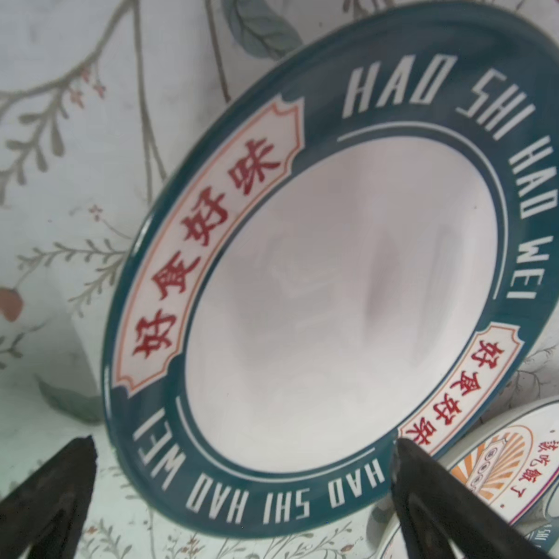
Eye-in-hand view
How far does the hand need to go straight ahead to be even with the teal plate @ (329, 290) in centimeters? Round it. Spell it out. -> Three centimetres.
For a straight-on approach to the teal plate @ (329, 290), what lateral and vertical repositioning does the gripper need first in centimeters? Round it. Spell it out. -> Three centimetres to the right; four centimetres up.
